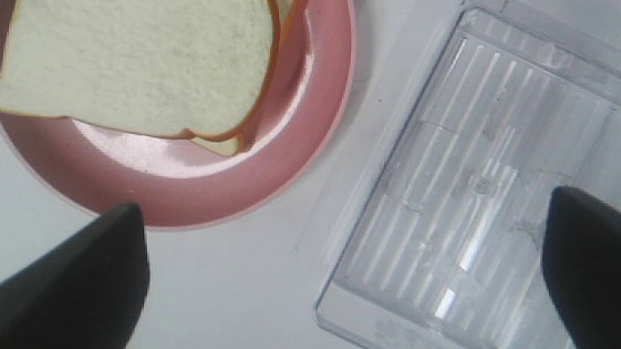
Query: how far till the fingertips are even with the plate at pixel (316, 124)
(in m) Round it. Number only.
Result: 0.18
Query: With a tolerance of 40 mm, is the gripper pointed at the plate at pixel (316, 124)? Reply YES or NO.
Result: NO
